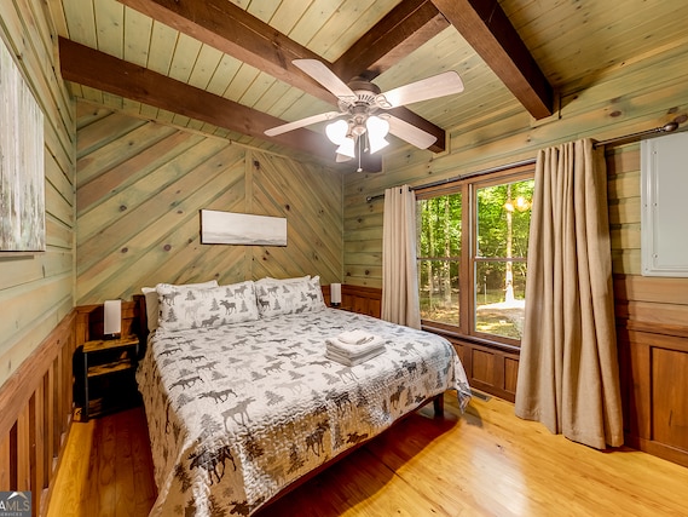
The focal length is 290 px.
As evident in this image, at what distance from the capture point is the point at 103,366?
7.44ft

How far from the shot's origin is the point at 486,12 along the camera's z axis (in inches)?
54.6

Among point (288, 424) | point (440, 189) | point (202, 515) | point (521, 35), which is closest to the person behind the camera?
point (202, 515)

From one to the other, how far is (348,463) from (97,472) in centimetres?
145

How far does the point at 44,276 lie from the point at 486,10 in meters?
2.56

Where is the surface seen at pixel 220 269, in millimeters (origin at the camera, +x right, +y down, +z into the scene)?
(-1347, 120, 3129)

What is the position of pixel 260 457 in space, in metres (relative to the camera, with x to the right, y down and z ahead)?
(-0.35, 0.83, 1.21)

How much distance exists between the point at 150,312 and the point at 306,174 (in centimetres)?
237

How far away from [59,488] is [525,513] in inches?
95.6

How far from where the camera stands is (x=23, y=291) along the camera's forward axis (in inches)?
44.8

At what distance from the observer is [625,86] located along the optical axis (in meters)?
1.98

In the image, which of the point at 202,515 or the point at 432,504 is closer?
the point at 202,515

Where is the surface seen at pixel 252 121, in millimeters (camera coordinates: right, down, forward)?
(-825, -1221, 2573)

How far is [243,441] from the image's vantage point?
1.16 meters

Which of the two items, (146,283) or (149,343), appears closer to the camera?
(149,343)

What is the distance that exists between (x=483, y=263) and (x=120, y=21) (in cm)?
322

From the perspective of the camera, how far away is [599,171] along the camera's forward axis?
2041 mm

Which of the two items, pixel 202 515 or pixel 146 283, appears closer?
pixel 202 515

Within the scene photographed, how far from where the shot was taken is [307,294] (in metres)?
3.17

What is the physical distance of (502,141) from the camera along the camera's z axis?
101 inches

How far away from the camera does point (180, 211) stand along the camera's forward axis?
2884 millimetres

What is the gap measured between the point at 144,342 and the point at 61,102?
188 cm

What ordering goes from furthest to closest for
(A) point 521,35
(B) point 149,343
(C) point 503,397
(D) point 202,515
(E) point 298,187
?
(E) point 298,187, (C) point 503,397, (B) point 149,343, (A) point 521,35, (D) point 202,515
